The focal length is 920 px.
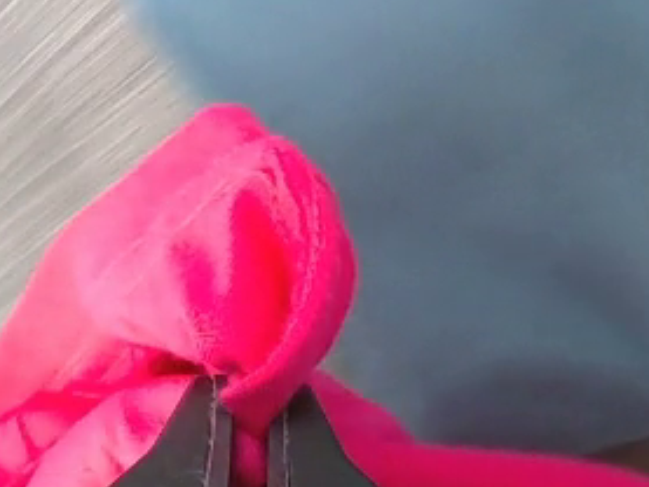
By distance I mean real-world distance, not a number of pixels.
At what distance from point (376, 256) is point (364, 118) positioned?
4.8 cm

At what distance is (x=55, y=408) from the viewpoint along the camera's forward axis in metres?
0.179

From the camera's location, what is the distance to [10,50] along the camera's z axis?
41.4 cm

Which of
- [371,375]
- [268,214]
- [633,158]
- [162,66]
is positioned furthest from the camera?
[162,66]

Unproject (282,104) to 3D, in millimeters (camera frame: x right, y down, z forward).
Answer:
(-16, -51, 338)

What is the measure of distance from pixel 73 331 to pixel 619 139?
0.569 feet

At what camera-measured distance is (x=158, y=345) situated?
0.151 metres

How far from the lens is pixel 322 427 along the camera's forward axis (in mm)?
114

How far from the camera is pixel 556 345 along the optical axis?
0.295 metres

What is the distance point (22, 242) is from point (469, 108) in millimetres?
235

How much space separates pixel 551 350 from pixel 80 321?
170mm

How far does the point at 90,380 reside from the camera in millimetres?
172

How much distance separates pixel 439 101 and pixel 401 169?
26 millimetres

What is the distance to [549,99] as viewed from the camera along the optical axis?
0.285 m

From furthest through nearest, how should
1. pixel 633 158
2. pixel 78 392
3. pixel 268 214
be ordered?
1. pixel 633 158
2. pixel 78 392
3. pixel 268 214

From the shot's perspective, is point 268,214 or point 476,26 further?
point 476,26

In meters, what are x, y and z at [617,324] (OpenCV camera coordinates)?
(0.089, 0.025, 0.284)

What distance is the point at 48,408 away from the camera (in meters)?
0.180

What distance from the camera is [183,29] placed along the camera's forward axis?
358mm

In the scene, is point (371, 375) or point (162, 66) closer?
point (371, 375)

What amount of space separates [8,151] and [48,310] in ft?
0.849

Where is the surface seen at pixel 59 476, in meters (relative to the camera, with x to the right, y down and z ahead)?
(-0.049, 0.043, 0.164)
